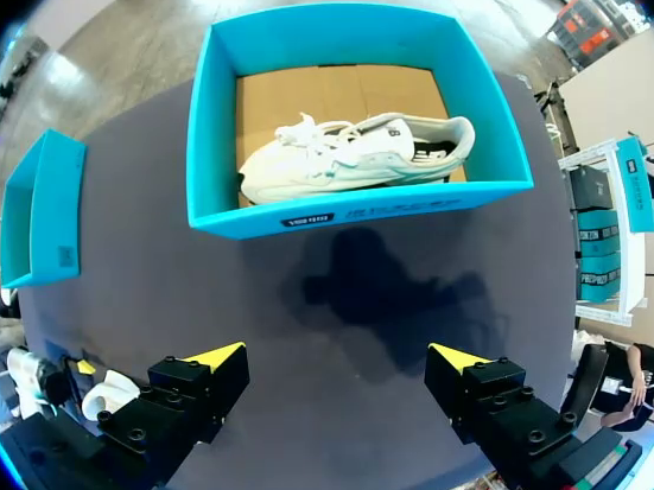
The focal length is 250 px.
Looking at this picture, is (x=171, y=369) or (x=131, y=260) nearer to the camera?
(x=171, y=369)

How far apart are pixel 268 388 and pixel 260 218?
0.870 feet

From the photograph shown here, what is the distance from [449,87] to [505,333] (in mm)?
443

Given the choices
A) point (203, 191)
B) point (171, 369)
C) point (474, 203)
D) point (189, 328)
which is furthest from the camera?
point (189, 328)

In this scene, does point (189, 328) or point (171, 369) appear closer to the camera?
point (171, 369)

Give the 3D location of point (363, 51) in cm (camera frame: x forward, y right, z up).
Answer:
(32.2, 5.6, 32.4)

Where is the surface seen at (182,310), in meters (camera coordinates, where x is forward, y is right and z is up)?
(0.334, -0.227, -0.098)

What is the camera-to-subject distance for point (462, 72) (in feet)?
0.909

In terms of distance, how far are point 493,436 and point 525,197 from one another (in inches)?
18.62

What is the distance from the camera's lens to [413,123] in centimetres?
27.3

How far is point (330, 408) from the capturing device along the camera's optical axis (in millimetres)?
329

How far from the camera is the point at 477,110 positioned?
0.276m

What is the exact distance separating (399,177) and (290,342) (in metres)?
0.262

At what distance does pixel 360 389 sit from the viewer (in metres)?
0.332

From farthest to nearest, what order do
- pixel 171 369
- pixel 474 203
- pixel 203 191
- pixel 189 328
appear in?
1. pixel 189 328
2. pixel 474 203
3. pixel 203 191
4. pixel 171 369

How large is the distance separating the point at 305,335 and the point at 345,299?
0.252ft

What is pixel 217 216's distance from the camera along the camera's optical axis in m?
0.202

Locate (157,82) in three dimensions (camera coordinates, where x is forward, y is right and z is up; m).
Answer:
(1.181, -1.215, 1.168)

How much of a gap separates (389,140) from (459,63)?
0.744ft

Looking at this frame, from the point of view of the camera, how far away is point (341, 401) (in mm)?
330

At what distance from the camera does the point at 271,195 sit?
0.280 meters

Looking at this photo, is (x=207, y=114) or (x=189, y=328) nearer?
(x=207, y=114)

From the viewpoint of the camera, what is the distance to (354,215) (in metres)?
0.292
